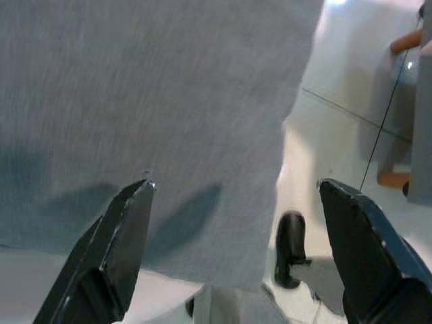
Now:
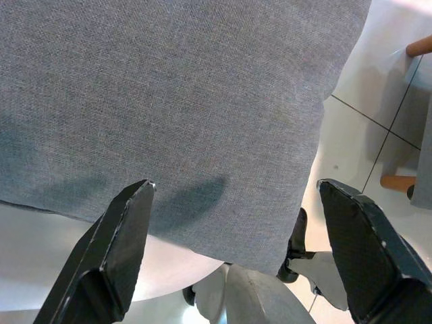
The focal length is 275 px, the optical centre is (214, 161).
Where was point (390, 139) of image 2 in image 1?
[383, 136]
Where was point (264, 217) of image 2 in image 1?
[230, 238]
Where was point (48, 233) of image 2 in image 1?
[24, 269]
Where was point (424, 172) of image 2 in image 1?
[418, 168]
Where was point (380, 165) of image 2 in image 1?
[375, 163]
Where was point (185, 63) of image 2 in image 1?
[131, 102]
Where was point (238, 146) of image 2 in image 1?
[192, 175]
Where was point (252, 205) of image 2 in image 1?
[216, 228]
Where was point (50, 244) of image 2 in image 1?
[27, 278]
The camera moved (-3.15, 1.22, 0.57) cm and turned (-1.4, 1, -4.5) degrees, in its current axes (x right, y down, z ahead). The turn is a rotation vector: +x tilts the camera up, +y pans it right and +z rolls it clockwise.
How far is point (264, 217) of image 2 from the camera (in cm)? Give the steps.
In image 1: (230, 238)
Lens distortion: small
Corrected for the turn = (230, 238) rotated by (1.4, -1, 4.5) degrees = (219, 232)
Disparity in x = 219 - 264 = -45 px
Pixels from centre = 219 - 214 = 5 px
Depth = (focal length * move right - pixels from centre * move ahead) / disparity = (275 * (-3.15) - 5 * 0.57) / (-45) = (-866.25 - 2.85) / (-45) = -869.1 / (-45) = 19.3 cm
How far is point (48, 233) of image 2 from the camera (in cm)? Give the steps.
In image 1: (24, 269)
Lens distortion: small
Corrected for the turn = (24, 269) rotated by (1.4, -1, 4.5) degrees = (11, 247)
Disparity in x = 11 - 48 = -37 px
Pixels from centre = 11 - 214 = -203 px
Depth = (focal length * move right - pixels from centre * move ahead) / disparity = (275 * (-3.15) - (-203) * 0.57) / (-37) = (-866.25 - (-115.71)) / (-37) = -750.54 / (-37) = 20.3 cm
